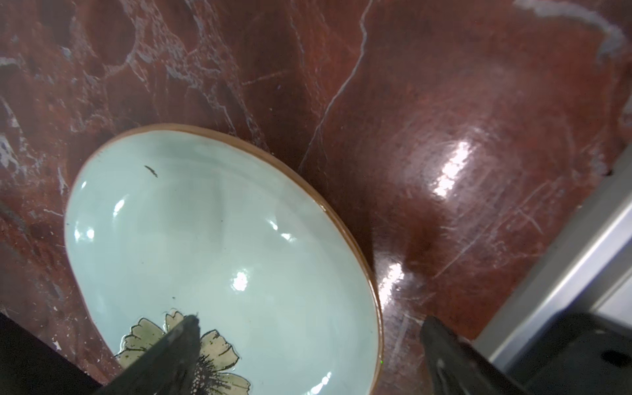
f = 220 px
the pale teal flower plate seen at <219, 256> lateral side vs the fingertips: left
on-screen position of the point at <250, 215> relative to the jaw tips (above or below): above
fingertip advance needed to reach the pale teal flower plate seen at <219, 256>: 43 millimeters
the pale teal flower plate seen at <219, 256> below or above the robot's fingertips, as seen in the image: above
